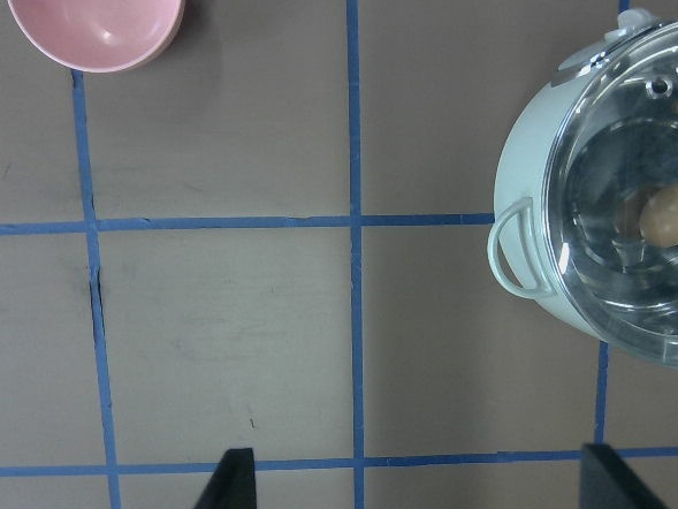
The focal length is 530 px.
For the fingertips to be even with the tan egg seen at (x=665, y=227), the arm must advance 272 mm.
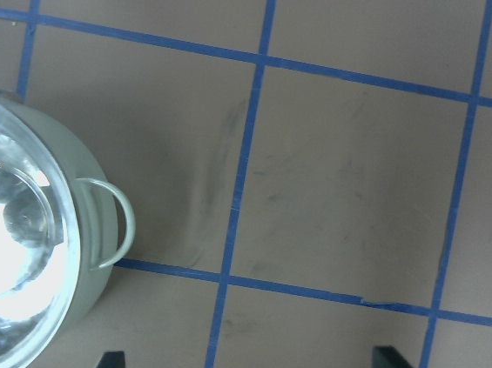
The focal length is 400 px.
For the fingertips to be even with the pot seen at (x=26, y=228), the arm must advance 229 mm.
